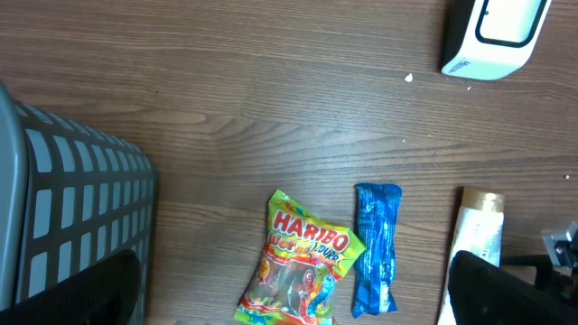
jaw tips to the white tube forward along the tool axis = 9.5 inches.
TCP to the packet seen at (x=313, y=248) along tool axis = 8.6 inches.
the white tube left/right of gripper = Right.
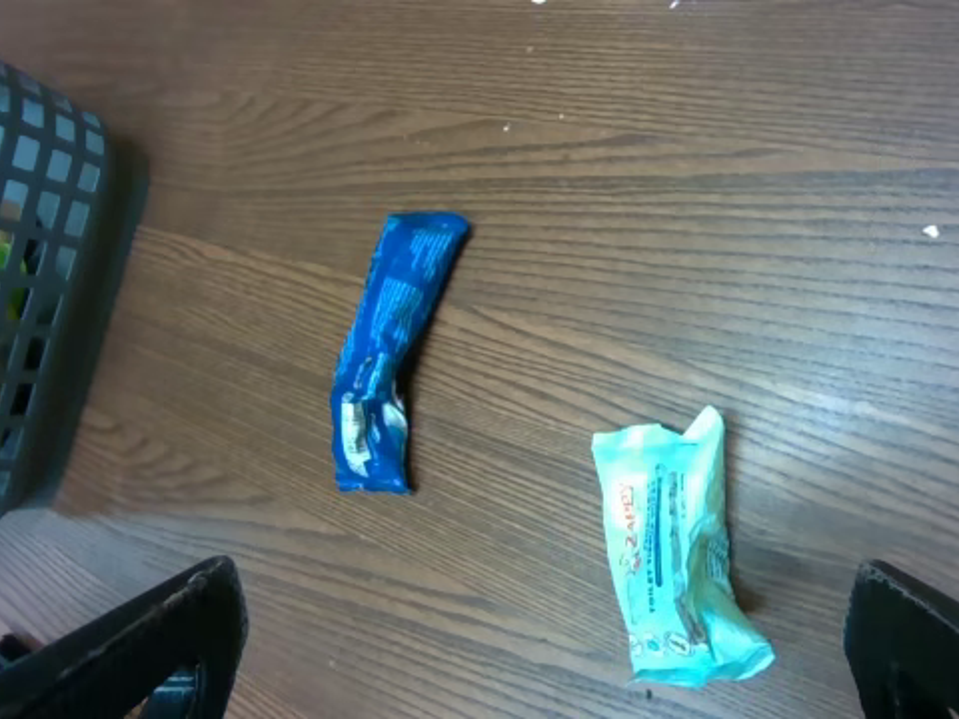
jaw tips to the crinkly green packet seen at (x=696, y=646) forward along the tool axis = 5.3 inches.
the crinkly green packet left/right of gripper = Right.
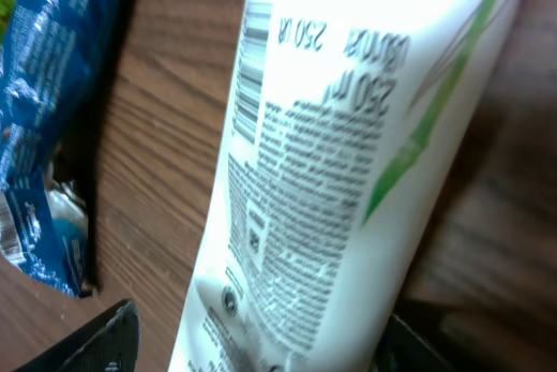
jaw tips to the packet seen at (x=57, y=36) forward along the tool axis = 3.0 inches.
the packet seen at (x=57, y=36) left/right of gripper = Left.
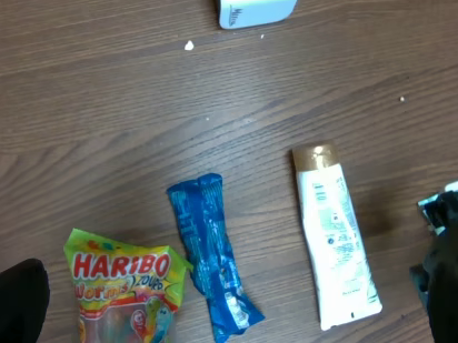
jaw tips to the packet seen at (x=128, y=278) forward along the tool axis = 7.9 inches.
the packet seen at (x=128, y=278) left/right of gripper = Left.
